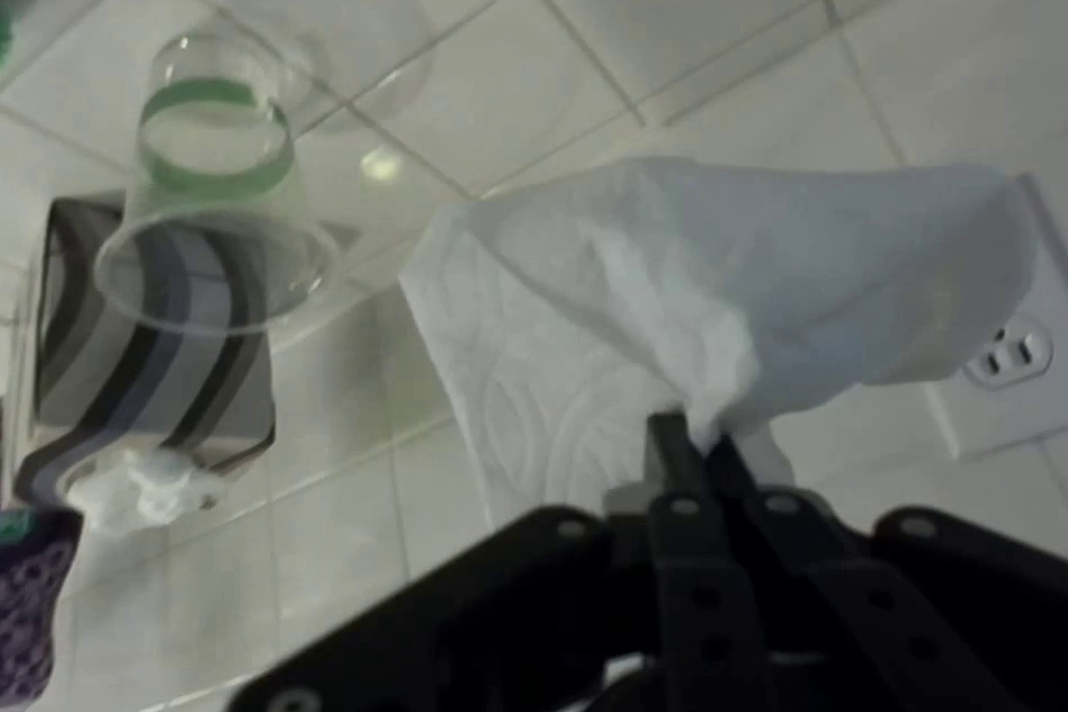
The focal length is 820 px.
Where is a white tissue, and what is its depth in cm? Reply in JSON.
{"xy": [651, 286], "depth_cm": 16.5}
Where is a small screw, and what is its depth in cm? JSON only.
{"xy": [293, 710], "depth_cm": 8.5}
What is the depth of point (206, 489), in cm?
45.2
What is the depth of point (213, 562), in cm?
60.9
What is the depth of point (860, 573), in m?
0.102
